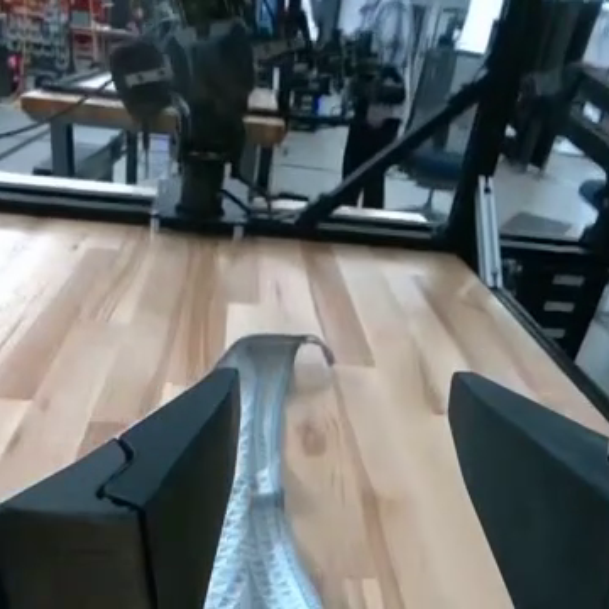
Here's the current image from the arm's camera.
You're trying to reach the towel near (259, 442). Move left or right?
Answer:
Left.
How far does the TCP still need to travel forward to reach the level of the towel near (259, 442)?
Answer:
224 mm or so.
